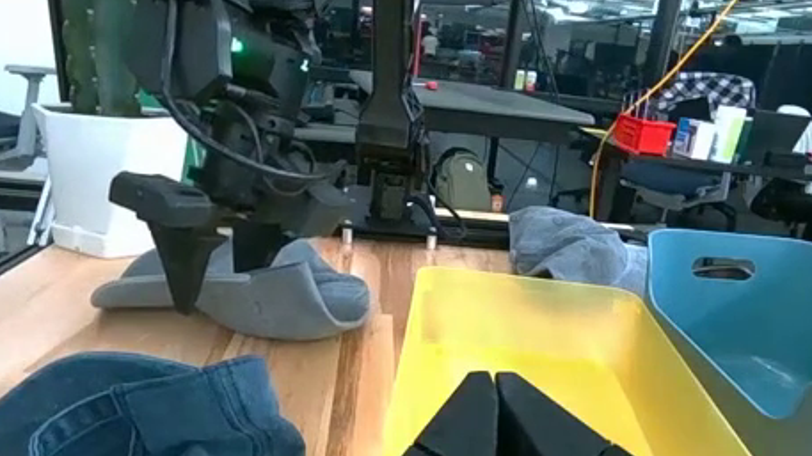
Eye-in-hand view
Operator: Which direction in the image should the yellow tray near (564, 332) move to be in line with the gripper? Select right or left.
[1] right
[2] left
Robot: [2] left
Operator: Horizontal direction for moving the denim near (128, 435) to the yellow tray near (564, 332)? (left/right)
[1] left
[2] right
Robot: [2] right
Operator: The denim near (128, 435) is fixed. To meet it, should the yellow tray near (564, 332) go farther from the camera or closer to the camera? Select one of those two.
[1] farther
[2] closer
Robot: [2] closer
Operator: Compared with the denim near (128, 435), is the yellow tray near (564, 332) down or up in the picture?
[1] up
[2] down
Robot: [1] up
